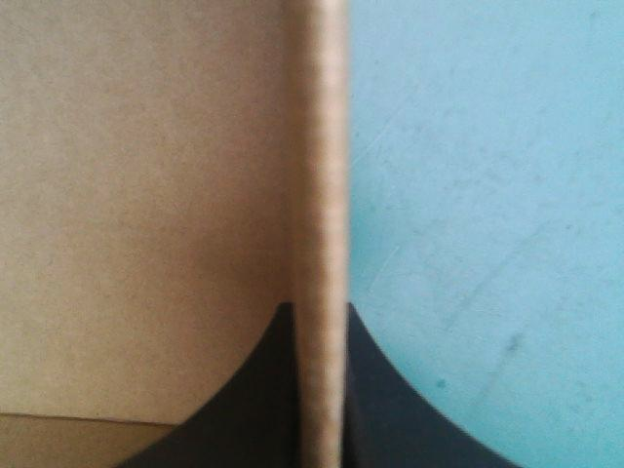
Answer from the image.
Of the two, point x=136, y=114 and point x=381, y=449, which is closest to the camera?
Answer: Point x=381, y=449
Straight-line distance, point x=19, y=145 to point x=161, y=452?
Answer: 148 mm
What is the distance between point x=620, y=30 and point x=136, y=114, measured point to point?
Answer: 195 mm
Which of point x=161, y=452 or point x=19, y=145 is the shorter distance from the camera?
Answer: Point x=161, y=452
i need the depth for point x=620, y=30
Answer: 200 mm
Need depth of point x=73, y=17 from the camera.
Answer: 162 mm
Is point x=153, y=139 out past 410 mm from the camera? (Y/N)
Answer: N
